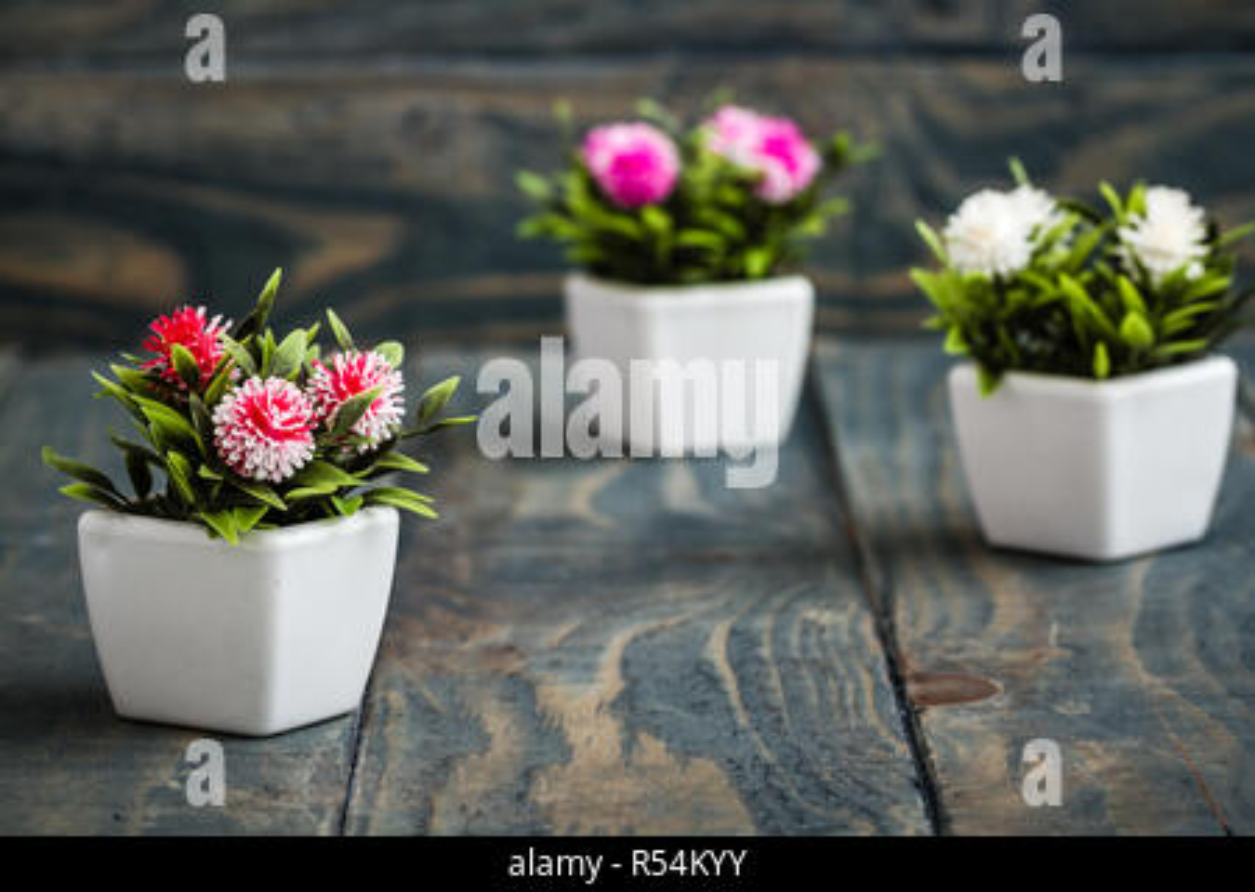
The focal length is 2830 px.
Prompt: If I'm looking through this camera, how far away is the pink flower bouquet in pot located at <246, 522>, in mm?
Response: 597 millimetres

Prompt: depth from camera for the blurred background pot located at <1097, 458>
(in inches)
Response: 29 inches

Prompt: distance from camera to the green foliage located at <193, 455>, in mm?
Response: 612 millimetres

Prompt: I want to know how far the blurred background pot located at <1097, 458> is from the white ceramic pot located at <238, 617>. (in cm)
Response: 24 centimetres

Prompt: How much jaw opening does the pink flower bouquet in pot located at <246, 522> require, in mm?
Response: 98 millimetres

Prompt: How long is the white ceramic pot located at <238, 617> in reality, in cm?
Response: 6 centimetres

